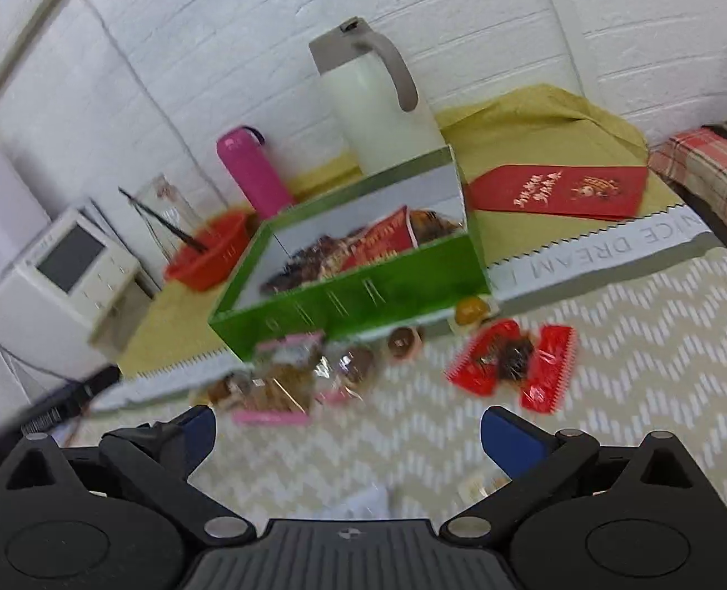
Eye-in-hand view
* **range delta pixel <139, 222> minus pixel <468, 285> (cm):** 46
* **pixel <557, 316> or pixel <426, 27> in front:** pixel <557, 316>
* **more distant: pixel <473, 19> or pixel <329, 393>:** pixel <473, 19>
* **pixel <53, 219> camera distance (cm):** 80
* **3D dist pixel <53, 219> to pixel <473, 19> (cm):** 100
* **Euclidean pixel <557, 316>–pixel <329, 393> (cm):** 20
